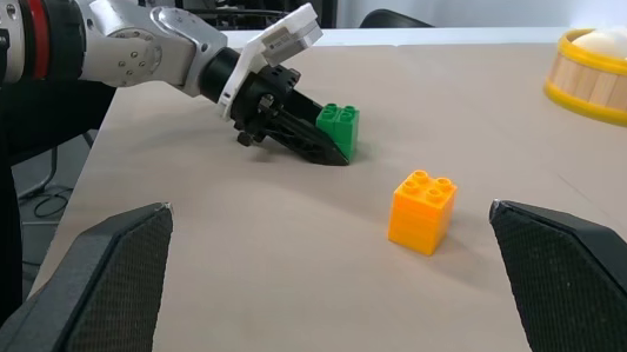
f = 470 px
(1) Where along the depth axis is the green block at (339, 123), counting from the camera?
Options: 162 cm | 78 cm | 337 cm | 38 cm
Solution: 38 cm
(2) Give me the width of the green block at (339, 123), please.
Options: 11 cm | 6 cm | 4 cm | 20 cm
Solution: 4 cm
